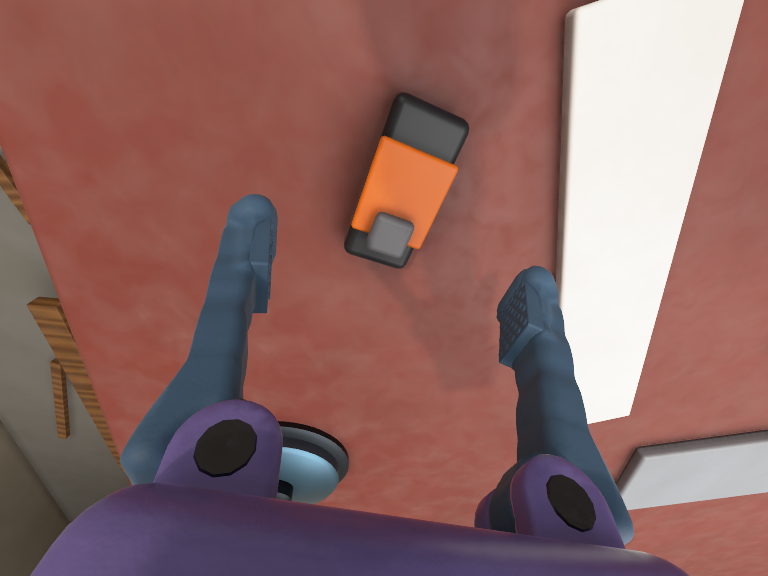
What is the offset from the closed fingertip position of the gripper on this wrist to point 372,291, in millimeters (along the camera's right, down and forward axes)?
(-18, 16, 193)

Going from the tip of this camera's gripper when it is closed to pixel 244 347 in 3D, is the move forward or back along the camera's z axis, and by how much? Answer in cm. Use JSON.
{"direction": "back", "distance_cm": 6.0}

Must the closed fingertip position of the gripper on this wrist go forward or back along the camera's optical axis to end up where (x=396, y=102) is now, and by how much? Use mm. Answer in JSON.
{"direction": "forward", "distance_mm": 76}

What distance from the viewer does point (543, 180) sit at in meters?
0.274

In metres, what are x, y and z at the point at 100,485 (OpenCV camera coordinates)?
(-1.905, 1.327, 2.090)

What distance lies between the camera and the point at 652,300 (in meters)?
0.338

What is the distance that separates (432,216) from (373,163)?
0.061 meters

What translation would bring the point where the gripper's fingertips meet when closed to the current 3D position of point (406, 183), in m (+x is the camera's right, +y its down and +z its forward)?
(0.011, -0.065, 0.095)

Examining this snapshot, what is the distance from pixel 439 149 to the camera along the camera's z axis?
0.743 feet

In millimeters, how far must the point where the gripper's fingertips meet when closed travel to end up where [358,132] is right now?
157

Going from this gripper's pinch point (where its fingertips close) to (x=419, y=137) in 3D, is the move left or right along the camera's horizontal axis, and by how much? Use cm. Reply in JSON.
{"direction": "right", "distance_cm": 1.9}

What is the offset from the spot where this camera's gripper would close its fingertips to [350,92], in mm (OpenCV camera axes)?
(-30, -132, 94)

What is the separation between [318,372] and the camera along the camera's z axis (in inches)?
15.39

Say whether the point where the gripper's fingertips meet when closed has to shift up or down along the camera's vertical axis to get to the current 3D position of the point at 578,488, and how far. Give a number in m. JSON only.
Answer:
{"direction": "down", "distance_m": 0.052}

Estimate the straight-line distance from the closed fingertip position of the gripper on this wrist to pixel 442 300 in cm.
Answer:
21.5

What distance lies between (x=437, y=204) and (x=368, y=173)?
0.189 ft

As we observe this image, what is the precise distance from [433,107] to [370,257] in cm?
12.3

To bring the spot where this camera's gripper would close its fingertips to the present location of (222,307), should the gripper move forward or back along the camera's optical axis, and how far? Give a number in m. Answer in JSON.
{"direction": "back", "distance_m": 0.057}

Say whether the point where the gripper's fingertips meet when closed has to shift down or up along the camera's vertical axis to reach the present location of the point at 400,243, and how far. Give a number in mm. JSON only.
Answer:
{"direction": "up", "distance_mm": 22}

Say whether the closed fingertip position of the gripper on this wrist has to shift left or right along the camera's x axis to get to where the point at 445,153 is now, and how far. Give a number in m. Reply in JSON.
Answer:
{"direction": "right", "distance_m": 0.039}
